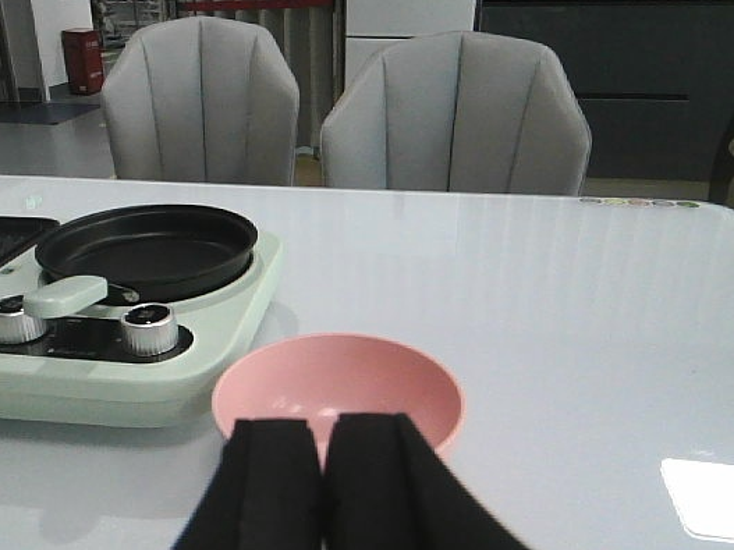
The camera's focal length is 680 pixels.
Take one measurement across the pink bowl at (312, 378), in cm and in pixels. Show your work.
Real size ~ 13.1 cm
Opposite edges: (212, 404), (459, 389)
Size in pixels = sqrt((459 - 212)**2 + (404 - 389)**2) = 247 px
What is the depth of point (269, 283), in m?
0.519
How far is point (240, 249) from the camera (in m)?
0.543
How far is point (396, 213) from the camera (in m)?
0.815
